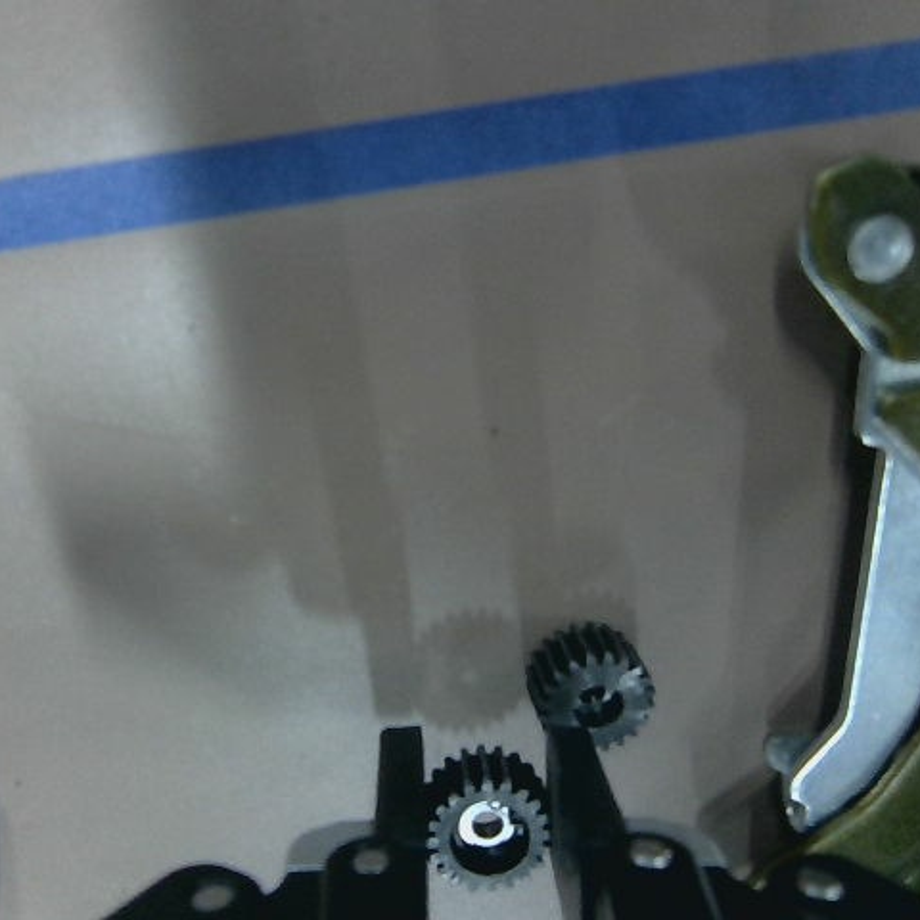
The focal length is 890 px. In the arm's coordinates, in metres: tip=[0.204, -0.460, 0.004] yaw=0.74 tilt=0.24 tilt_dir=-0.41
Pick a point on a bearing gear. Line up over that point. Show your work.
Bearing gear: pixel (487, 836)
Going straight down, the gripper lands at: (484, 782)
Offset right in the image ≈ -0.001 m
Offset up in the image ≈ -0.001 m
Image right, in the arm's axes = (cos(yaw), sin(yaw)) = (cos(0.74), sin(0.74)) = (0.738, 0.674)
Image up, in the arm's axes = (-sin(yaw), cos(yaw)) = (-0.674, 0.738)
Move = offset right · image right + offset up · image up = -0.001 · (0.738, 0.674) + (-0.001) · (-0.674, 0.738) = (0.000, -0.001) m
Goal = tip + move = (0.204, -0.460) + (0.000, -0.001) = (0.204, -0.461) m
Length of the move = √(0.000² + (-0.001)²) = 0.001 m
Lined up before the move (within 0.02 m)? 0.001 < 0.02, so yes
